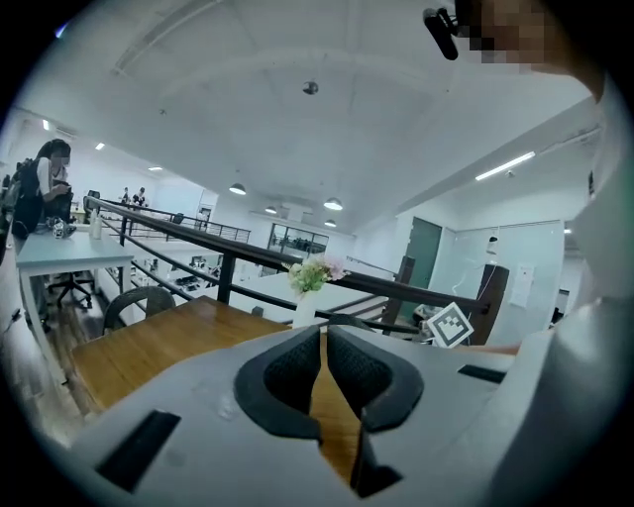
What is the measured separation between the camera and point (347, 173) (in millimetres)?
3946

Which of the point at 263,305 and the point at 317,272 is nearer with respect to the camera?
the point at 317,272

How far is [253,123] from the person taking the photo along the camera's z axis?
253.5 centimetres

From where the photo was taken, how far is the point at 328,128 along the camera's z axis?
8.183 ft

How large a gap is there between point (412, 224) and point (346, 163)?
2236mm

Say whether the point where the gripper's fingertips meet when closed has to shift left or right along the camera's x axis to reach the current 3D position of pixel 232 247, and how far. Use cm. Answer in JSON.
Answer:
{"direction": "left", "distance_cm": 44.3}

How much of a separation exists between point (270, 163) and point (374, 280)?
190.61 inches

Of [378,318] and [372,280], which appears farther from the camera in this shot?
[378,318]

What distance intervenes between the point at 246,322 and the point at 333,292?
1.68m

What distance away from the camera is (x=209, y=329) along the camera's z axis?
0.42 metres

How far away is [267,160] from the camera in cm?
398.4

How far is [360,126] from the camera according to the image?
7.438ft

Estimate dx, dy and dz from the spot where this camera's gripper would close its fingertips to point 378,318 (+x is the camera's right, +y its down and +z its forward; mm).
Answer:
(912, 983, 2039)

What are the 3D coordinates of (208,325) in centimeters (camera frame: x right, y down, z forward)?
(-40.0, 26.2, 43.2)

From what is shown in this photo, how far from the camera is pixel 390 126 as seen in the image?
2047 mm

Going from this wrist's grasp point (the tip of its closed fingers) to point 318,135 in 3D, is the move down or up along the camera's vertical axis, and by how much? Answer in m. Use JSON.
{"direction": "up", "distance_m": 2.583}

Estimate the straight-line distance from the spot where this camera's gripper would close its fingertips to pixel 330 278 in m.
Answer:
0.44

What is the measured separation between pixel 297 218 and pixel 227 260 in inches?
231.49

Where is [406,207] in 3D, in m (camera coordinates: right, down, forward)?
(1.535, -0.802, 2.389)

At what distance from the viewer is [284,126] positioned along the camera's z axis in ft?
8.54

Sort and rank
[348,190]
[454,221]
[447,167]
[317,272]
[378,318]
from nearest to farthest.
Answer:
[317,272] < [447,167] < [378,318] < [454,221] < [348,190]

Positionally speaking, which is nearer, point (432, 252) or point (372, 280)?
point (372, 280)

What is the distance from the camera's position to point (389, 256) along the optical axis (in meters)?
3.13

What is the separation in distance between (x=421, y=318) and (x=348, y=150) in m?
3.96

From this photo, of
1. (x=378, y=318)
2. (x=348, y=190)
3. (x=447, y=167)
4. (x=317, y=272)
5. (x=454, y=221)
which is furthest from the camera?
(x=348, y=190)

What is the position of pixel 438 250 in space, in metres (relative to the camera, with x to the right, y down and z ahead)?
(2.786, -0.057, 3.000)

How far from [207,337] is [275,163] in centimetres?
488.2
